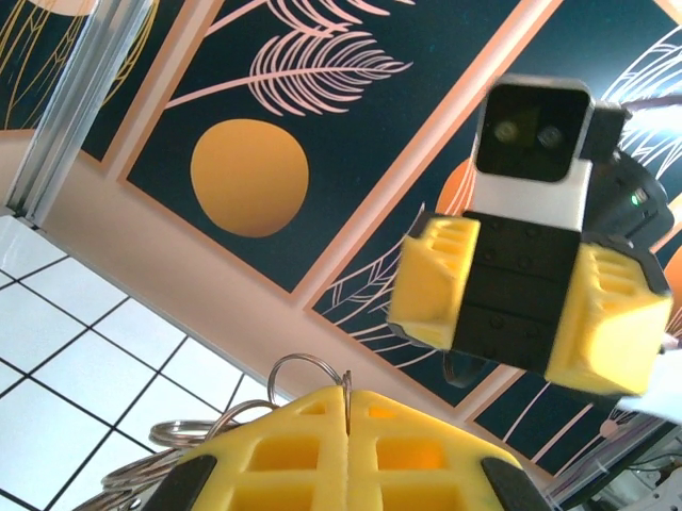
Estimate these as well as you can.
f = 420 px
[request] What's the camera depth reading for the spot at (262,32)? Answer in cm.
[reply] 55.9 centimeters
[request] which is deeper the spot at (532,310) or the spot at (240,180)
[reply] the spot at (240,180)
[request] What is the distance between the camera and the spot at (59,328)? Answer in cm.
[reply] 49.0 centimeters
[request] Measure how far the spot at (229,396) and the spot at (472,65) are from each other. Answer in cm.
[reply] 55.3 centimeters
